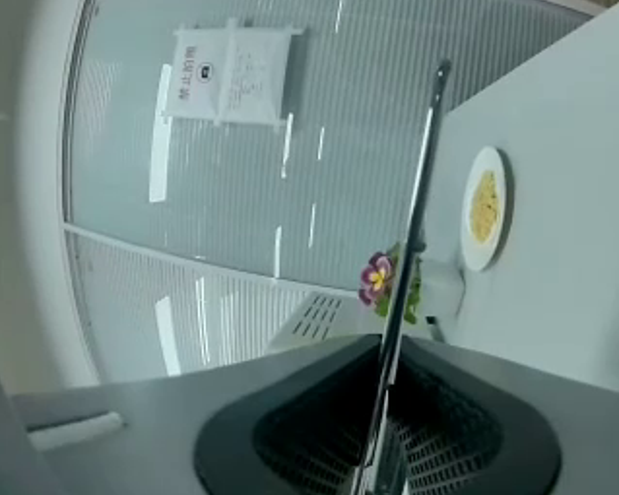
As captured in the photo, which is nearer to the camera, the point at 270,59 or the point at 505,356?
the point at 505,356

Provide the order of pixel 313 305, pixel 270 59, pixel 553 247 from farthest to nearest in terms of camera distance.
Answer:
pixel 270 59 > pixel 313 305 > pixel 553 247

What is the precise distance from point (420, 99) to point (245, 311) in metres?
0.95

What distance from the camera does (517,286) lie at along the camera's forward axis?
0.22 meters

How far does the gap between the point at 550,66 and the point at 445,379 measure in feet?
0.84

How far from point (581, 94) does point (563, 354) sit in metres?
0.18

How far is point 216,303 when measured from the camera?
1159 millimetres

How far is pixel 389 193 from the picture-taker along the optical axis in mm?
855

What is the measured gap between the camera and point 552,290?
162 mm

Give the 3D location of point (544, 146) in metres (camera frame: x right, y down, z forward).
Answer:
(0.185, -0.077, 0.176)

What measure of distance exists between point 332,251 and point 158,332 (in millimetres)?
915

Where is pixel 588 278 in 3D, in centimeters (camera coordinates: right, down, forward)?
(15.9, 2.6, 12.3)

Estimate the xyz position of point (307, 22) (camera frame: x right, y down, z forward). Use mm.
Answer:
(-43, -689, 766)

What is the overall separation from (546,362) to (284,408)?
19.4 centimetres

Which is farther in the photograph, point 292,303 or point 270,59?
point 292,303

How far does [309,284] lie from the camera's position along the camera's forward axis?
1018 mm

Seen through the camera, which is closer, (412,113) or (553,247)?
(553,247)

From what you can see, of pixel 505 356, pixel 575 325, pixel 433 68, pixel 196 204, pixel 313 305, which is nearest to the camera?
pixel 575 325

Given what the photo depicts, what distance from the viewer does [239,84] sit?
2.866 feet

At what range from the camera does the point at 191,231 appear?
109.5 centimetres

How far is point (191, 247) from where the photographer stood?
1.11 metres

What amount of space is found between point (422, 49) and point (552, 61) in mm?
704

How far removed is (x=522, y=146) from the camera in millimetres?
215
